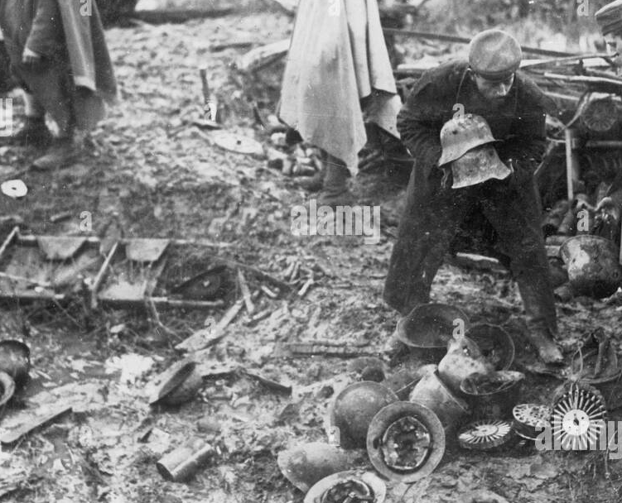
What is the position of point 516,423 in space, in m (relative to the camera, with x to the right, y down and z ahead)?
(1.06, 0.89, 5.50)

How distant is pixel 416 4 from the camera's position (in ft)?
22.4

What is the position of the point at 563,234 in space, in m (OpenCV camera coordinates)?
(1.43, -0.10, 6.03)

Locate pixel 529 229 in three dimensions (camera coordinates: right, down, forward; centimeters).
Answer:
(117, -12, 571)

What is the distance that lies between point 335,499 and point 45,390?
1773 millimetres

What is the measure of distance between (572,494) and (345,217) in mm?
2114

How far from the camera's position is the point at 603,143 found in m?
6.05

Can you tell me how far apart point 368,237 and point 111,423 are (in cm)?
181

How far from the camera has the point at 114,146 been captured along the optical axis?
22.9ft

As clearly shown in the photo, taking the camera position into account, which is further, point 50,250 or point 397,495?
point 50,250

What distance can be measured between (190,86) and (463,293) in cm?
249

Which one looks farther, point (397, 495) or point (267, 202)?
point (267, 202)

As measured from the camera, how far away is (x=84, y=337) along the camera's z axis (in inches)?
245

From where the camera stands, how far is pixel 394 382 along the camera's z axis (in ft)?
18.6

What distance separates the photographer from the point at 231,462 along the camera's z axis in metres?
5.65

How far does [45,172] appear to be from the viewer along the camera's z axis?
22.5 ft

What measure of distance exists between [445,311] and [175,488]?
1721 millimetres

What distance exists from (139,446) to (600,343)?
99.2 inches

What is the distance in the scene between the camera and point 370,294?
241 inches

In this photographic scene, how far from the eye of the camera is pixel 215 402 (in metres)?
5.87

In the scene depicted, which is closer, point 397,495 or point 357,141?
point 397,495
